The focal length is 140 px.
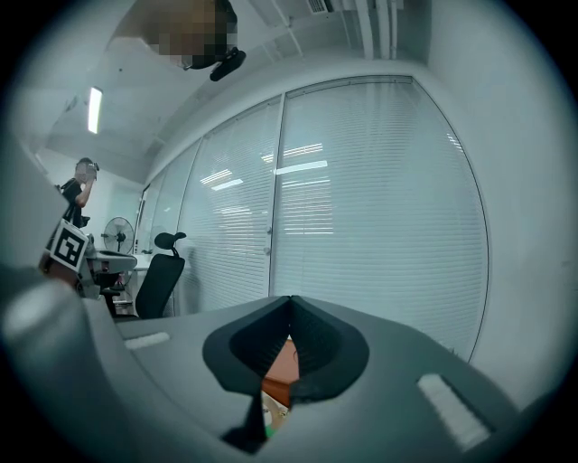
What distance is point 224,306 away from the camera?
752mm

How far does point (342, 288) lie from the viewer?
520 millimetres

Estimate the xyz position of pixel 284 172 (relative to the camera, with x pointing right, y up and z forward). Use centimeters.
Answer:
(-3.3, 31.2, 71.6)

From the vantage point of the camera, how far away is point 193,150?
126.4 centimetres

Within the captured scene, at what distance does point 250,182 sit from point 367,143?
0.68m

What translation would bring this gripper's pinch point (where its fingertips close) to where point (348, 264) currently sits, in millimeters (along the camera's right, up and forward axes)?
(246, -92, 420)

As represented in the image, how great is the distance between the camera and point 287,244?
648mm

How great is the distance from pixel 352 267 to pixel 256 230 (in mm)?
503

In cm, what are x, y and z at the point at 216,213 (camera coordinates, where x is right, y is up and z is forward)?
(-51.9, 10.8, 88.9)

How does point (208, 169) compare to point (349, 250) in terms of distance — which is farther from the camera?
point (208, 169)

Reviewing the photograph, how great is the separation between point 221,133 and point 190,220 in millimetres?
879

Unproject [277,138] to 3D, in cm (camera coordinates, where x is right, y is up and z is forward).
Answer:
(-7.8, 57.1, 76.9)

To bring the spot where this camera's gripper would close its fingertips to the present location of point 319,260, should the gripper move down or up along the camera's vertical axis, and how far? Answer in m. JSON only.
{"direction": "down", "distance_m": 0.085}

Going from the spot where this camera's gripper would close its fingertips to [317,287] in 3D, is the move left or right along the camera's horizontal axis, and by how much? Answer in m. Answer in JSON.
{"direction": "right", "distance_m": 0.127}

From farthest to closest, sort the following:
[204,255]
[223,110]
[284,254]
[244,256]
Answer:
[223,110], [204,255], [244,256], [284,254]

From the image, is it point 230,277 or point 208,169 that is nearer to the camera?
point 230,277

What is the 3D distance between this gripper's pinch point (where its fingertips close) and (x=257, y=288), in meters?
0.64

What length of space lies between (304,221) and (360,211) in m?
0.25

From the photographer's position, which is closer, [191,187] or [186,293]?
[186,293]

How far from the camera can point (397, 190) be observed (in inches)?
18.86

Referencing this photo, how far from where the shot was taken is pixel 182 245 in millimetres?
1043

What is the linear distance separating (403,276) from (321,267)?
1.108 feet

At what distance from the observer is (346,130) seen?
60.6 centimetres

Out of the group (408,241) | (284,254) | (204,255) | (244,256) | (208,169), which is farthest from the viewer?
(208,169)

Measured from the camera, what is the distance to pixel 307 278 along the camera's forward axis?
23.08 inches

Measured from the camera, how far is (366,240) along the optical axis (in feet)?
1.68

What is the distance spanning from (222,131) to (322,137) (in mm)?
1046
